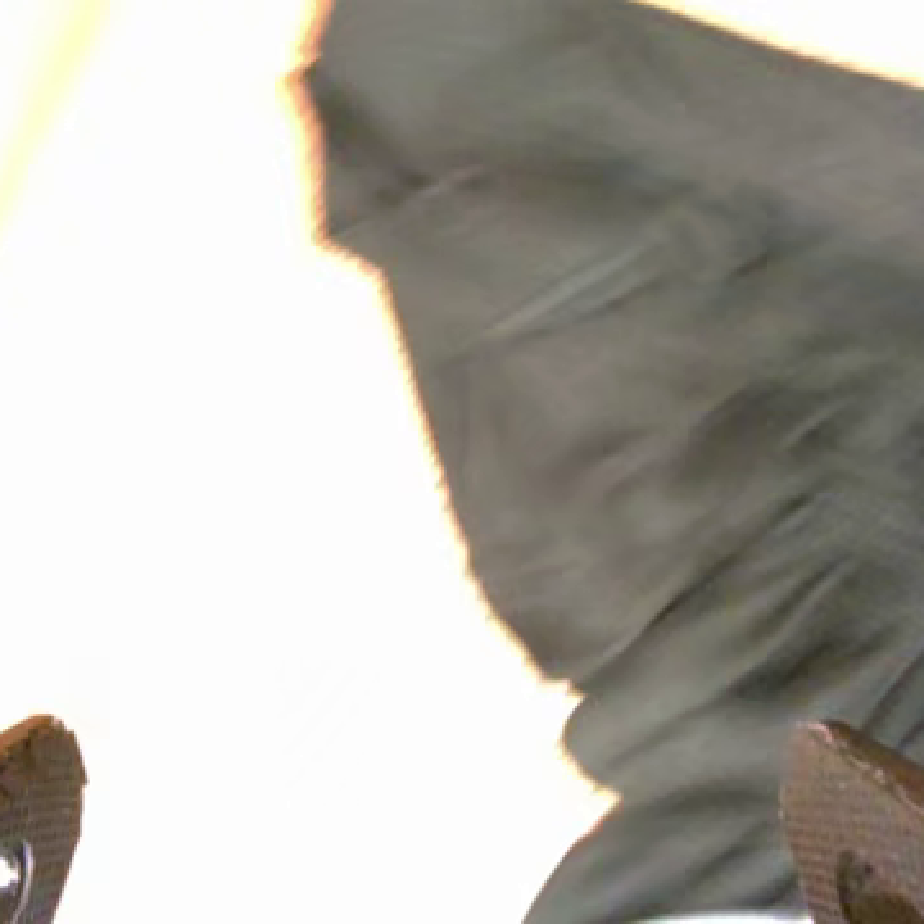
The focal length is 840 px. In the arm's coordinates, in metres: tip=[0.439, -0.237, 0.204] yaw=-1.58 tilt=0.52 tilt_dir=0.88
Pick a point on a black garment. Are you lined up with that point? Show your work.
Black garment: pixel (830, 311)
Where the gripper would land: (675, 505)
Gap right in the picture ≈ 0.042 m
Gap up in the picture ≈ 0.061 m
Picture right, in the arm's axes = (cos(yaw), sin(yaw)) = (cos(-1.58), sin(-1.58)) = (-0.009, -1.000)
Picture up, in the arm's axes = (-sin(yaw), cos(yaw)) = (1.000, -0.009)
Move = gap right × picture right + gap up × picture up = 0.042 × (-0.009, -1.000) + 0.061 × (1.000, -0.009) = (0.061, -0.043) m
Goal = tip + move = (0.439, -0.237) + (0.061, -0.043) = (0.500, -0.280) m
Distance to move = √(0.061² + (-0.043)²) = 0.075 m
Lined up (within 0.02 m)? 0.075 ≥ 0.02, so no
